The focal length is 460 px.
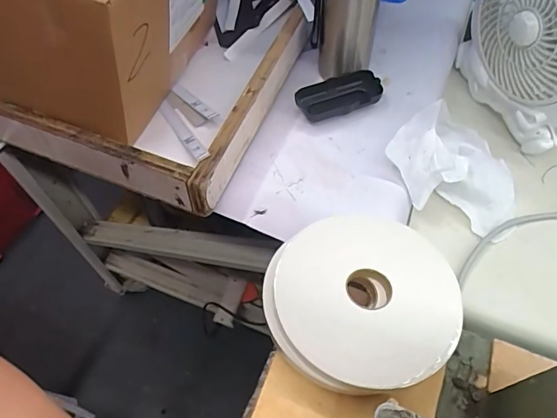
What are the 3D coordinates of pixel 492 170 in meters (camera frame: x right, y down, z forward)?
(0.273, -0.049, 0.584)

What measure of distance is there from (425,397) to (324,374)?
0.102m

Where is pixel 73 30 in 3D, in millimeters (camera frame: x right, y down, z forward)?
(-180, -157, 400)

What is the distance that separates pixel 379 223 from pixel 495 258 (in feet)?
0.655

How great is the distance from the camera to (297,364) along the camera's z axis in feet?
1.286

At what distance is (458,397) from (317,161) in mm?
296

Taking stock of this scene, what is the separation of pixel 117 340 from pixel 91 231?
1.334ft

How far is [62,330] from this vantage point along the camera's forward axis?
1265mm

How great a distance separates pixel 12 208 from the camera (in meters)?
1.231

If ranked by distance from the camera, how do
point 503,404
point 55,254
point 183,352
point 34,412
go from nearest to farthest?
point 34,412 → point 503,404 → point 183,352 → point 55,254

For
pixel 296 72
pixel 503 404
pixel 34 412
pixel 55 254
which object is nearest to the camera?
pixel 34 412

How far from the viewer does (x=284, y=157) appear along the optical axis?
559 millimetres

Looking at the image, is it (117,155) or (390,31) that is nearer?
(117,155)

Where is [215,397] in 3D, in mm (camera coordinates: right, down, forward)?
(-151, 454, 1097)

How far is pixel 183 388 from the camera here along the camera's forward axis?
111.8 cm

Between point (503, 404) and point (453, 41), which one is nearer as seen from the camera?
point (503, 404)

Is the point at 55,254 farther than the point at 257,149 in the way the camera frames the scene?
Yes

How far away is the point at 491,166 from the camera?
58.3 cm

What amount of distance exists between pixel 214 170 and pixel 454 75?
45.5 centimetres

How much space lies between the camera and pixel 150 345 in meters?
1.186

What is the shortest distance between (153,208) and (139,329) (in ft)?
1.202

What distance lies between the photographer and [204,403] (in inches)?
43.28

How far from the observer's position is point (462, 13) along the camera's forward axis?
70.4cm
